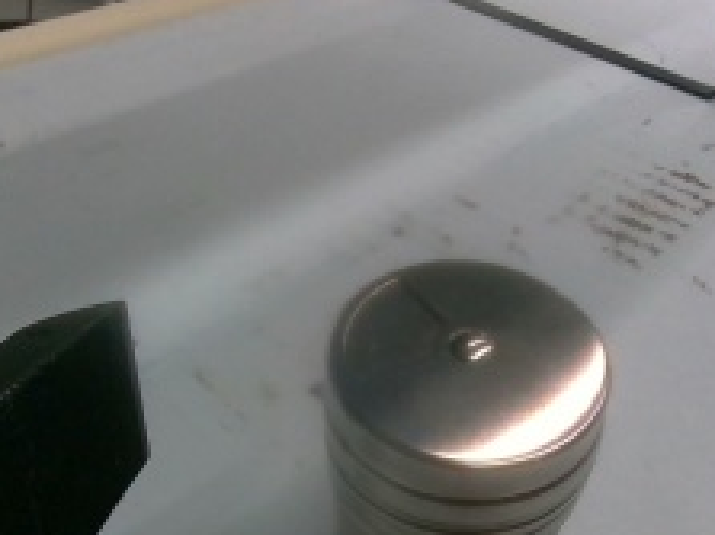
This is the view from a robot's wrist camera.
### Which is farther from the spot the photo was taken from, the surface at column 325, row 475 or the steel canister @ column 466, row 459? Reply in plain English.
Ranking the surface at column 325, row 475 and the steel canister @ column 466, row 459 by depth, the farther comes out as the surface at column 325, row 475.

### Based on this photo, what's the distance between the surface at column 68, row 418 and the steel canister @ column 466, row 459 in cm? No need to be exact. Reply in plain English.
Between the surface at column 68, row 418 and the steel canister @ column 466, row 459, the distance is 5 centimeters.

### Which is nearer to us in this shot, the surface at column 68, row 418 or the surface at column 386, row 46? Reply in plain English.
Comparing how far the surface at column 68, row 418 and the surface at column 386, row 46 are from the camera, the nearer is the surface at column 68, row 418.

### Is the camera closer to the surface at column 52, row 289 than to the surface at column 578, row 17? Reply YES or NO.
YES

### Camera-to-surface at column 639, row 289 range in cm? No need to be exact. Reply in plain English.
The image puts the surface at column 639, row 289 at a depth of 22 centimeters.

